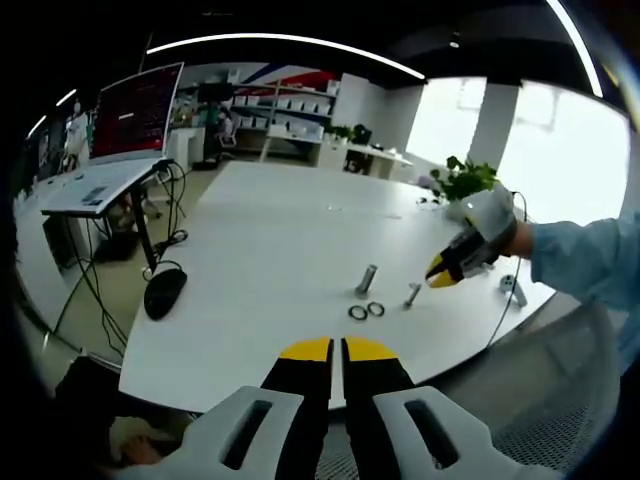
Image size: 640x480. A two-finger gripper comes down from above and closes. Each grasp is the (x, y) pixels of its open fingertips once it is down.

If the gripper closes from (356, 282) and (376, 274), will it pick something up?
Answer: Yes

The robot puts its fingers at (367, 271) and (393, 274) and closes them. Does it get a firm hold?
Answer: No

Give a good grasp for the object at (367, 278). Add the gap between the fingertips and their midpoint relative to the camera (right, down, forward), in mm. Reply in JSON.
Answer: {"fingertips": [[352, 277], [381, 282]], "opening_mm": 57, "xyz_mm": [62, 68, 386]}

